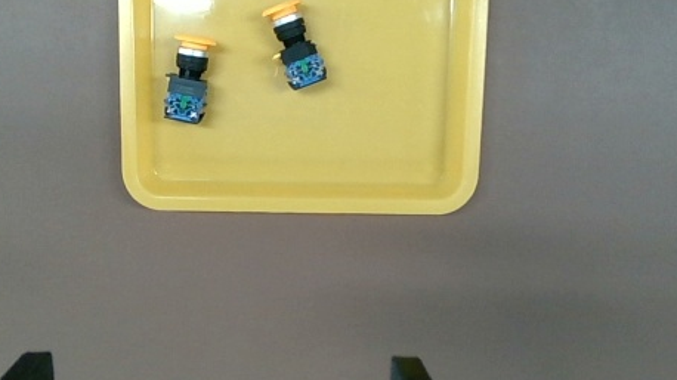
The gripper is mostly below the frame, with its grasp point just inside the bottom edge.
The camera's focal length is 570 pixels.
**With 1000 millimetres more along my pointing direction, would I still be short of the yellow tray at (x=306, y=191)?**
Nope

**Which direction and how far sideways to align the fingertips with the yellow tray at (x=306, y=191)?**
Roughly 0.055 metres to the right.

